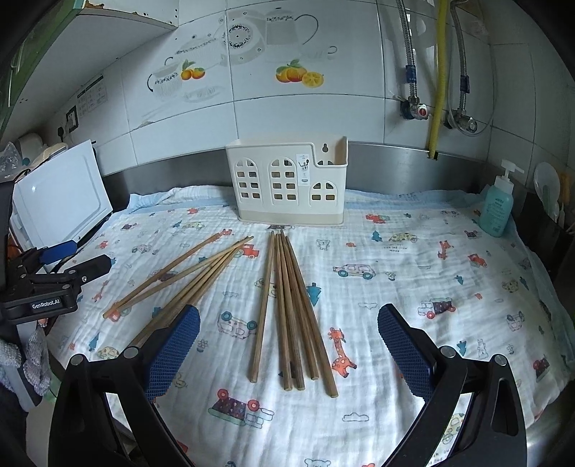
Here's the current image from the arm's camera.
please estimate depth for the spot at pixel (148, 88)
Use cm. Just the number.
37.7
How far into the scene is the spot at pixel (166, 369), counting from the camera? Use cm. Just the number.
6.7
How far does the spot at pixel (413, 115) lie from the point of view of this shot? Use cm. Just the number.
34.1
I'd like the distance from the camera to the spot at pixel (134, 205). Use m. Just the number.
0.522
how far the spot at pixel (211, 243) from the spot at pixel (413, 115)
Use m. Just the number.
0.463
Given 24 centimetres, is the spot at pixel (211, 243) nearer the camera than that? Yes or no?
no
